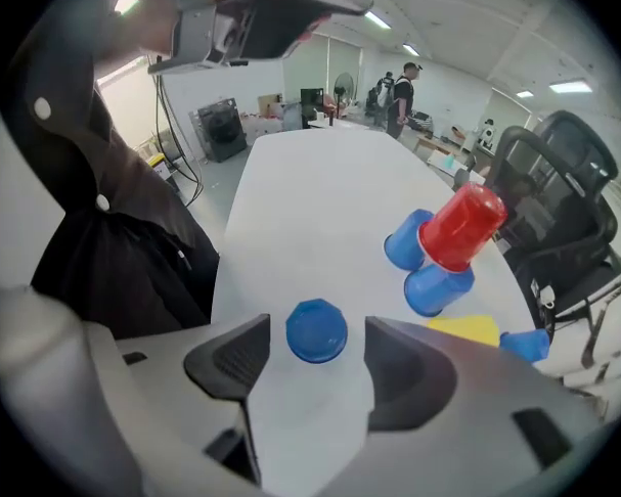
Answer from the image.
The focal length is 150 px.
From the camera's viewpoint, is point (388, 261) closer in than point (442, 181)? (Y/N)
Y.

What depth would a depth sensor at the camera report for point (225, 182)?
1806 mm from the camera.

Distance from camera: which is greater, point (306, 282) or point (443, 149)?
Point (443, 149) lies farther out.

Is it point (452, 287) or point (254, 127) that's closer to the camera?
Point (452, 287), it seems.

